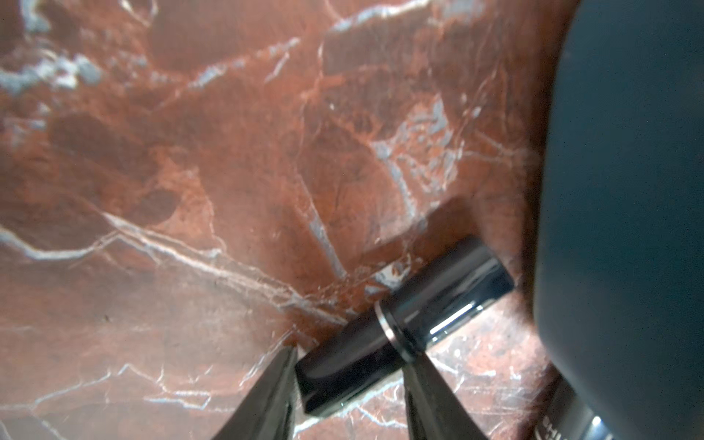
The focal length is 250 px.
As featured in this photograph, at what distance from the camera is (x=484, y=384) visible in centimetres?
11.1

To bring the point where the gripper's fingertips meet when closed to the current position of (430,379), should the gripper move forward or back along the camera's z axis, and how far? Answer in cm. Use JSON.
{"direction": "back", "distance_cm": 2.2}

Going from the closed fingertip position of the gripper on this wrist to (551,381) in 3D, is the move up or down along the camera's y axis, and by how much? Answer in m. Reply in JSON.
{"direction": "down", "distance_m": 0.020}

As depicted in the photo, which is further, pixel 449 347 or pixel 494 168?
pixel 449 347

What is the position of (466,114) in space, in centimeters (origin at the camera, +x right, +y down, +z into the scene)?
(3.5, -2.9, 7.4)

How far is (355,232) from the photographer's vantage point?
0.08 metres

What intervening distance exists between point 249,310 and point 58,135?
0.233 feet

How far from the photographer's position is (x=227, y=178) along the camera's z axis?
7.4 cm

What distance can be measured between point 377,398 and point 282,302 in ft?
0.20

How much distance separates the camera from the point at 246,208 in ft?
0.25

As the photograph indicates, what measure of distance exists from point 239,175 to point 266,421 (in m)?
0.06

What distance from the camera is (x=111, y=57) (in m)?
0.06

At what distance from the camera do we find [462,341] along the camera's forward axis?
101mm

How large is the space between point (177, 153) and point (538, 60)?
0.349 feet

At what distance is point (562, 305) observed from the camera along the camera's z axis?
73 millimetres

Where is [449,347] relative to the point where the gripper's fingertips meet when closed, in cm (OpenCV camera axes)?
(4.1, -0.1, 0.7)

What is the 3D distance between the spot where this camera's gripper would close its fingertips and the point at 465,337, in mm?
47

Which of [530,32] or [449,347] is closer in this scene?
[530,32]

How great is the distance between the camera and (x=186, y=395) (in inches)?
3.88

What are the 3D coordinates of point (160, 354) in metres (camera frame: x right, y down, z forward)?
(-0.071, 0.047, 0.092)

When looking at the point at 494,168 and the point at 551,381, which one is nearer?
the point at 494,168

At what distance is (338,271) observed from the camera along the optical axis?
0.284 ft

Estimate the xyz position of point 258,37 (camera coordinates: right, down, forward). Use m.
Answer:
(-0.024, -0.044, 0.064)

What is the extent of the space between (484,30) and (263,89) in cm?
6.2

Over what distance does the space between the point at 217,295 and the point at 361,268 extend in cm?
5.1
